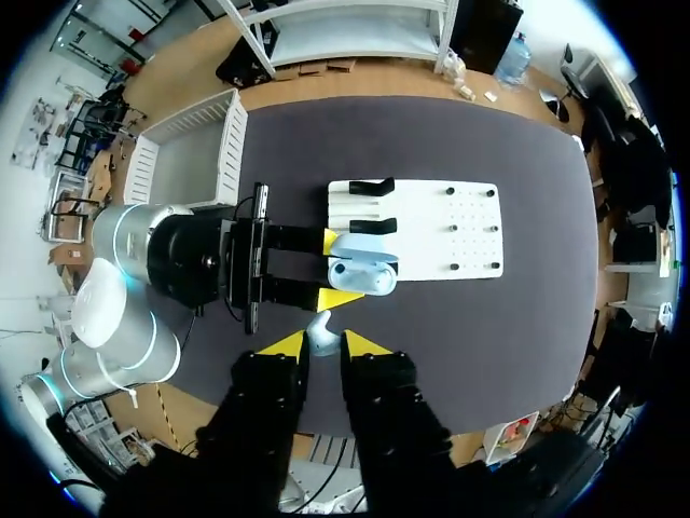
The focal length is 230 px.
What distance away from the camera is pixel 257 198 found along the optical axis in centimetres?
18.7

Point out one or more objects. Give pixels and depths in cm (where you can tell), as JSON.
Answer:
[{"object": "case", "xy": [361, 271], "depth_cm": 16.1}, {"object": "small white earbud", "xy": [320, 329]}]

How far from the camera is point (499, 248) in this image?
30.8 cm

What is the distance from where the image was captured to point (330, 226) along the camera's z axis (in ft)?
1.171

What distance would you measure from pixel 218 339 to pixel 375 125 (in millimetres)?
506

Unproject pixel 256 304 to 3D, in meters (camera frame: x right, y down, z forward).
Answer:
(-0.067, 0.047, 0.192)

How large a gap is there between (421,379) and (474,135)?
1.492ft

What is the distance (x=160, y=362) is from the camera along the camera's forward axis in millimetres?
217

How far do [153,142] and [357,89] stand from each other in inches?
46.46

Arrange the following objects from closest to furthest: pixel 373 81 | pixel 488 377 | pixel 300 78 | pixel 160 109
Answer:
1. pixel 488 377
2. pixel 373 81
3. pixel 300 78
4. pixel 160 109

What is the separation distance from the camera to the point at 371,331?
347mm

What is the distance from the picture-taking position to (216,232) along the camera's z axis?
0.535 feet

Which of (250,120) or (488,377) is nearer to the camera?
(488,377)

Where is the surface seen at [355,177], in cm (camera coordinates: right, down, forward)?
(3.9, -12.2, 36.1)

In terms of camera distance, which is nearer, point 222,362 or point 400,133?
point 400,133

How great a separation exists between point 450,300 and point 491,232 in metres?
0.134

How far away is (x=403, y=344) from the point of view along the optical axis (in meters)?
0.337

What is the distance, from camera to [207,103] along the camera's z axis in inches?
13.85
